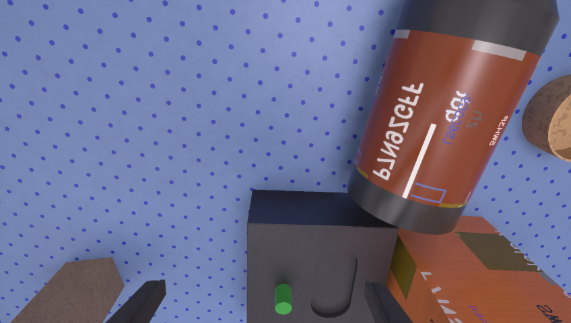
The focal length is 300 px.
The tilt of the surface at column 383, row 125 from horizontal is 68 deg.
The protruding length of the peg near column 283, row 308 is 0.5 inches.
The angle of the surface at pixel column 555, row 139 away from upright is 90 deg.
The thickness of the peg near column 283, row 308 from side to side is 0.4 inches.
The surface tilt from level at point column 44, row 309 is 90 deg.
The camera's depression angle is 67 deg.
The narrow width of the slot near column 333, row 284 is 1.0 inches.
